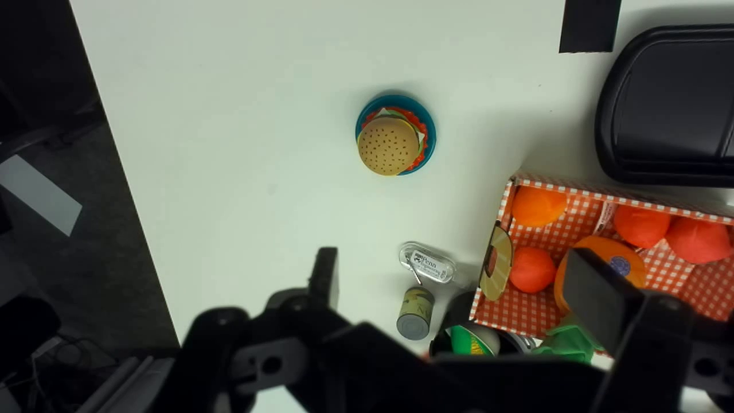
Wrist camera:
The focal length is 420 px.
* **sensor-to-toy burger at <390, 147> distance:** 45.5 centimeters
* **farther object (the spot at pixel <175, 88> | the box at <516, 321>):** the spot at pixel <175, 88>
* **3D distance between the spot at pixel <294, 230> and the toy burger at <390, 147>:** 23.2 centimeters
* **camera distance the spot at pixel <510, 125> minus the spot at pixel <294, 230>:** -14.0 centimeters
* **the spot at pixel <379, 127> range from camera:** 45.4 centimeters
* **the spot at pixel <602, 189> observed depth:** 45.5 centimeters
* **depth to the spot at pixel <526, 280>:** 49.1 centimeters
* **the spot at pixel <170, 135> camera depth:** 59.8 centimeters
